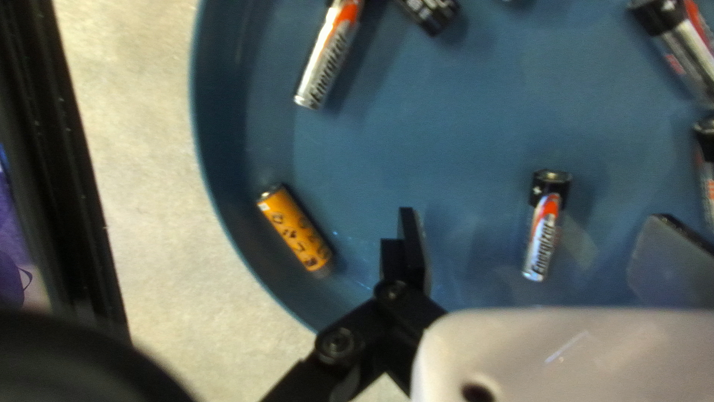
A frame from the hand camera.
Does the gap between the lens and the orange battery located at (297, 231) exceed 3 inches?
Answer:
Yes
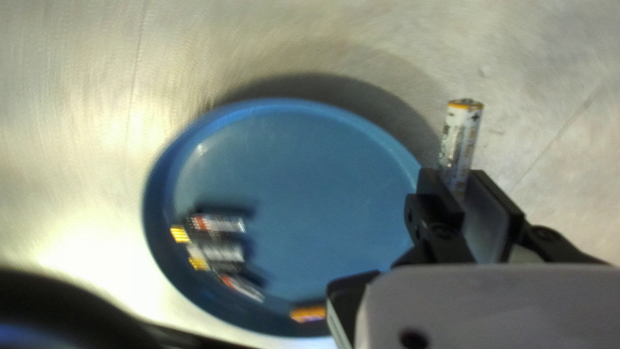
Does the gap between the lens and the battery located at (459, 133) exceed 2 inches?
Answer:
Yes
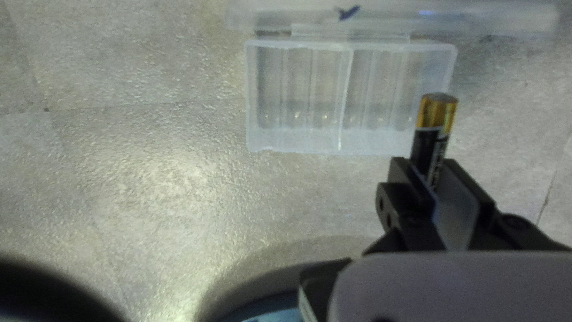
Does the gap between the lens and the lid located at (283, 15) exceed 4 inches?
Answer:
Yes
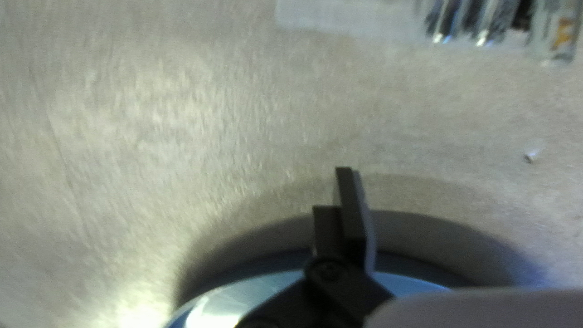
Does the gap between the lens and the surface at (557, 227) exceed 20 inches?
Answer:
No
